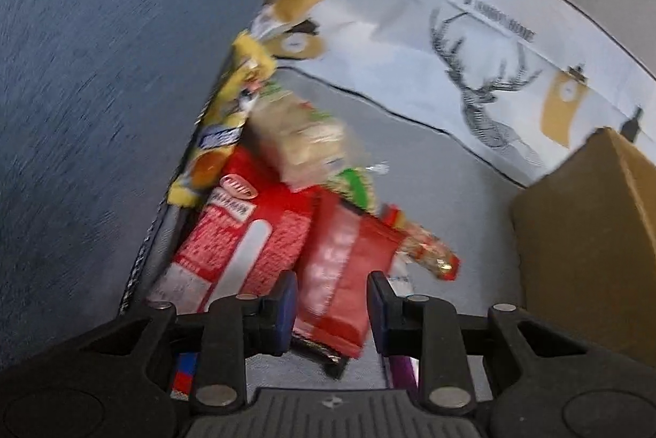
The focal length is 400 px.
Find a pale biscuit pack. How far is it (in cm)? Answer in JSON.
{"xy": [303, 142], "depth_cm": 21.0}
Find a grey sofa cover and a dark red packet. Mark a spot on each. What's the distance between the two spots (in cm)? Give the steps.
Grey sofa cover: pixel (453, 168), depth ≈ 35.7 cm
Dark red packet: pixel (341, 282), depth ≈ 20.9 cm
Gap in the image plane ≈ 12.5 cm
Depth gap = 35.7 − 20.9 = 14.8 cm
Total distance = √(gap in the image plane² + depth gap²) = √(12.5² + 14.8²) = 19.4 cm
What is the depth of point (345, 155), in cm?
22.4
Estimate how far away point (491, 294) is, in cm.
29.6
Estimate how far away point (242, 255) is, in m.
0.197
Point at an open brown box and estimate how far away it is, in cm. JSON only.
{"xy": [614, 232], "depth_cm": 24.3}
